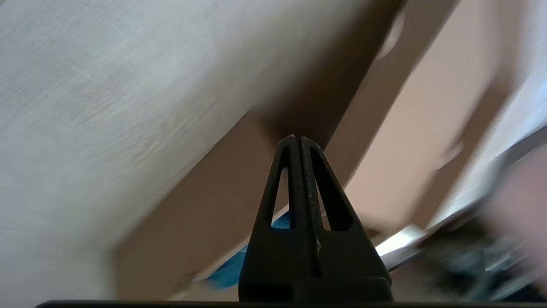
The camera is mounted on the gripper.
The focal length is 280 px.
What distance separates the point at <248, 69> from the camera in cm?
Answer:
27.6 centimetres
depth from camera for the point at <14, 219>
(Unit: cm)
Answer:
29.0 centimetres
Where in the image do you see a shoebox, and how far from the camera (in cm)?
Answer:
<205, 205>, 31.9 centimetres
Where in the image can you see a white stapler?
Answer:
can't see any white stapler
